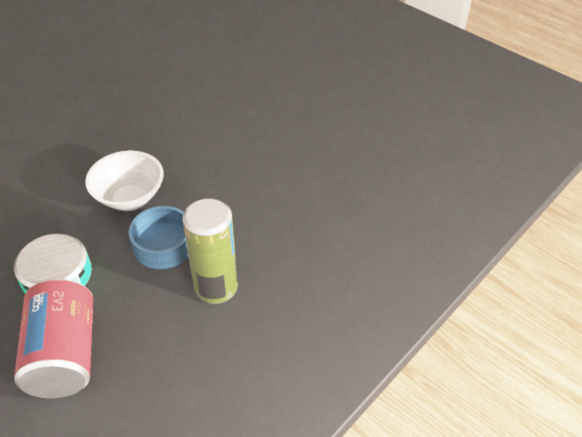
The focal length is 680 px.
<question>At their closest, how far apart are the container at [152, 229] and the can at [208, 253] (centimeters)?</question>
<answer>3.3</answer>
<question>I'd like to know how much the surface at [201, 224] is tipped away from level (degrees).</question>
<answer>1</answer>
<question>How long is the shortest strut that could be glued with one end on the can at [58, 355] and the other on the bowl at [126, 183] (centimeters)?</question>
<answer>13.3</answer>
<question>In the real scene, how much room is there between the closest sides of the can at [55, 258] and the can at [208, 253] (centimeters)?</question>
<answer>13.0</answer>
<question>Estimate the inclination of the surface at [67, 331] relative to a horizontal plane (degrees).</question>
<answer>34</answer>
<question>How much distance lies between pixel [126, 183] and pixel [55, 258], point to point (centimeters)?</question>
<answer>16.6</answer>
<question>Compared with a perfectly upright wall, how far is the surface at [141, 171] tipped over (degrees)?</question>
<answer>35</answer>
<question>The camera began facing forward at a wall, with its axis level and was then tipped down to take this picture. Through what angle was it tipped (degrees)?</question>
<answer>48</answer>
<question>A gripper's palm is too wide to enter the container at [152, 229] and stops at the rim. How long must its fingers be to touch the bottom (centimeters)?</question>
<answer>2.8</answer>
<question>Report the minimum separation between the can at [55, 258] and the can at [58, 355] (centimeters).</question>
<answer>1.7</answer>
